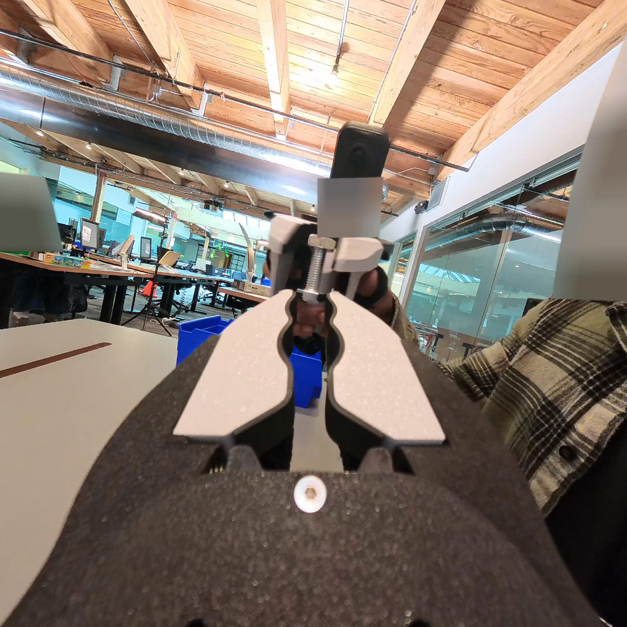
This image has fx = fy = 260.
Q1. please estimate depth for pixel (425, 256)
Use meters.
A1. Somewhere near 4.451 m.

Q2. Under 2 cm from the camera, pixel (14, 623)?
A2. No.

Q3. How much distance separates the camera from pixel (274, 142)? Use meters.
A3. About 3.624 m from the camera.

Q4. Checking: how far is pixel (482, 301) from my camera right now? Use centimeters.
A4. Around 342.4 cm.

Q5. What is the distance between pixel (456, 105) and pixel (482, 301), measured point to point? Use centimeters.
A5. I'd say 230.1 cm.

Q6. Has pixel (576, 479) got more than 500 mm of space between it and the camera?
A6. No.

